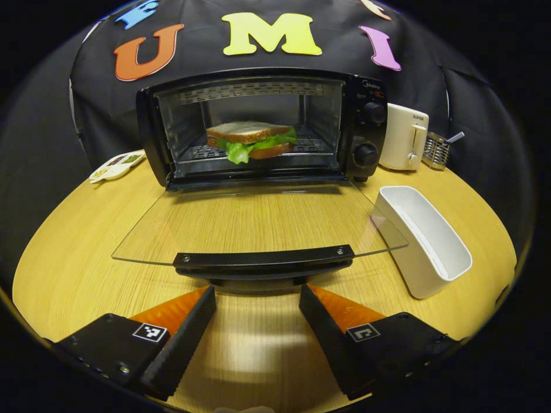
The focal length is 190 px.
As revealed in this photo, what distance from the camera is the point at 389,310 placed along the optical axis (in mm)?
118

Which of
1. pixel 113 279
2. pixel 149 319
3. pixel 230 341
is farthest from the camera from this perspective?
pixel 113 279

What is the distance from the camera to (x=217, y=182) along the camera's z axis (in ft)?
0.82

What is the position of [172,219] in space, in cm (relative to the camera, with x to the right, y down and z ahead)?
(-13.6, 1.9, 22.1)

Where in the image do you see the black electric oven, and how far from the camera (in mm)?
(263, 126), 255 mm

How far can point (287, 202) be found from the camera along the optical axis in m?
0.25

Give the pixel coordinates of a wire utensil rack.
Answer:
[435,150]

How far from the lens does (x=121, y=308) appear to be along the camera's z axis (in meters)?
0.11

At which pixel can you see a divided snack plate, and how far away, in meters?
(116, 165), 0.353 meters

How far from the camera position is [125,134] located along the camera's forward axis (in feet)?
1.62

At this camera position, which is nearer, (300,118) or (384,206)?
(384,206)

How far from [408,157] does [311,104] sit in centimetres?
23.2

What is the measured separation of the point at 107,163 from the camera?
14.64 inches

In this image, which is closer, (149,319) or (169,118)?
(149,319)

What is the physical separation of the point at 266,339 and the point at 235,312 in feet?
0.12

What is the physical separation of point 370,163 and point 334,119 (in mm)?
86

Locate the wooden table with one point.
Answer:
(75,259)

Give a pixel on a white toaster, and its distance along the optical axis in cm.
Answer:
[403, 137], 27.2 cm

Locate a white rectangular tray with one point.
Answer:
[424, 240]

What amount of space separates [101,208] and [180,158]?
0.20 m

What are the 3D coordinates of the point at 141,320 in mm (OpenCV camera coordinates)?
(-77, 77, 69)

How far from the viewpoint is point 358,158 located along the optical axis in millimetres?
237

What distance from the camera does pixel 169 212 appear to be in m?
0.23
